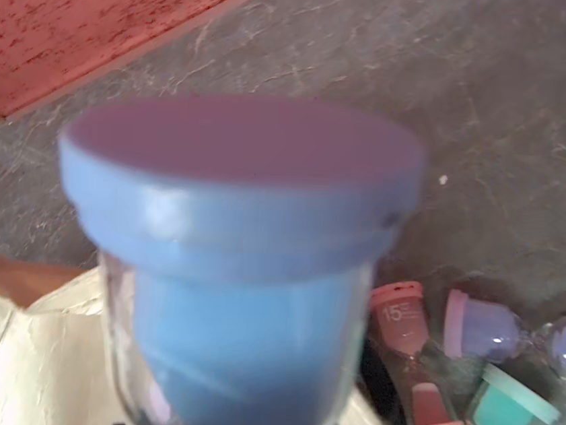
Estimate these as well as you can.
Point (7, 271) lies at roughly 25.2 centimetres from the camera.
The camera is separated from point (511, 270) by 36.3 centimetres.
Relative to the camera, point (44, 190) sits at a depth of 61.7 centimetres.
